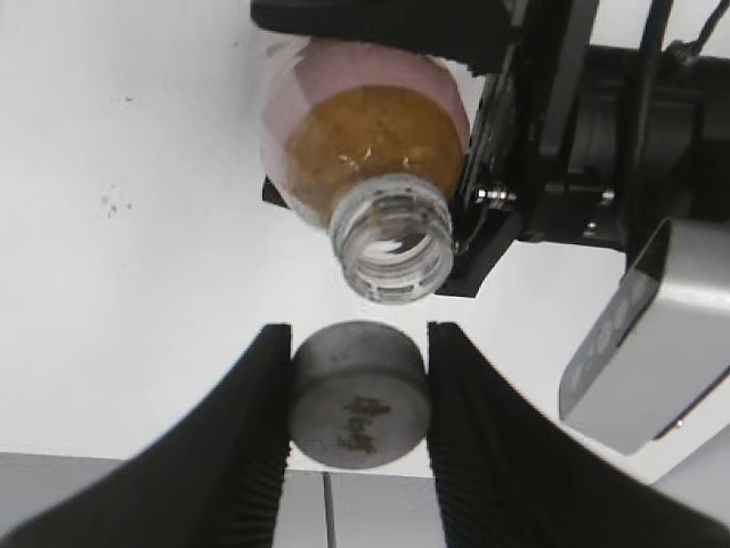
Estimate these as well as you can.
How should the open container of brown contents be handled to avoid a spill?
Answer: Keep its mouth tilted upward
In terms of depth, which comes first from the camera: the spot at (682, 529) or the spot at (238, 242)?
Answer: spot at (682, 529)
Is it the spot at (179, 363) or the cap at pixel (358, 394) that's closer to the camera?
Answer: cap at pixel (358, 394)
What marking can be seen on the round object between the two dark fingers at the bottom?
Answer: It has a brownish-gold printed mark that looks like writing.
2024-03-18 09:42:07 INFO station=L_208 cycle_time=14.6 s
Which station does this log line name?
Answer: The log line names station L_208.
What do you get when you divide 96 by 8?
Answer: It is twelve
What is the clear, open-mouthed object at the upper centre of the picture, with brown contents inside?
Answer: Bottle
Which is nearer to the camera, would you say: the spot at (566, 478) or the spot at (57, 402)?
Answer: spot at (566, 478)
